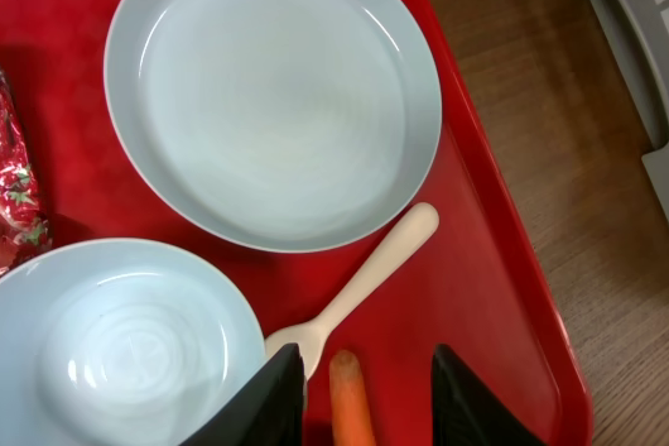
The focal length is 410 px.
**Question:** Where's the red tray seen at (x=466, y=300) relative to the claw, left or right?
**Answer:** right

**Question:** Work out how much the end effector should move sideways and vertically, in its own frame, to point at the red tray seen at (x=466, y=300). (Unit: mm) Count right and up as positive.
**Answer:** [65, -98]

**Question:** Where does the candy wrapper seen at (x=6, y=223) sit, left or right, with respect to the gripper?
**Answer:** left

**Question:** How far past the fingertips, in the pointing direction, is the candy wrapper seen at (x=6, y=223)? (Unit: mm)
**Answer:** 93

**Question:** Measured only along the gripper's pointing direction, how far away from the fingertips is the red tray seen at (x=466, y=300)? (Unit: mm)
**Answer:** 154

